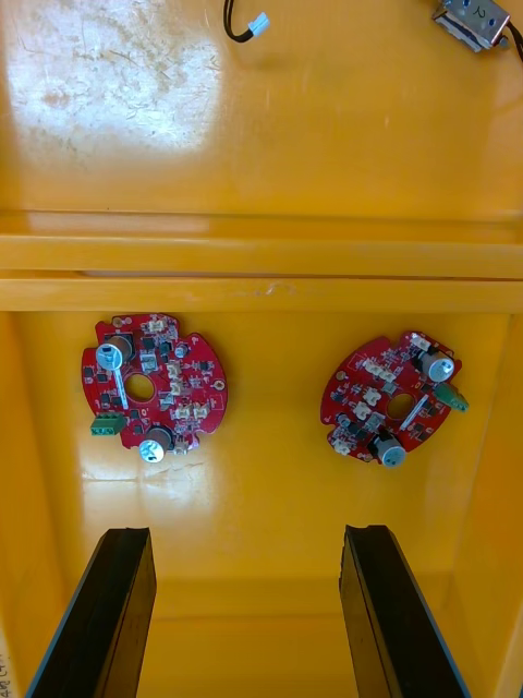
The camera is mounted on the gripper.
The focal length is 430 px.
Q1. Is it more than 410 mm from the camera to the bin located at [271, 490]? Reply YES or NO.
A1. NO

Q2. Is it more than 400 mm from the camera to pixel [342, 136]? Reply YES or NO.
A2. NO

Q3. Is it more than 140 mm from the camera to pixel [15, 397]? Reply YES or NO.
A3. YES

Q4. Is it more than 100 mm from the camera to pixel [137, 87]? Reply YES or NO.
A4. YES

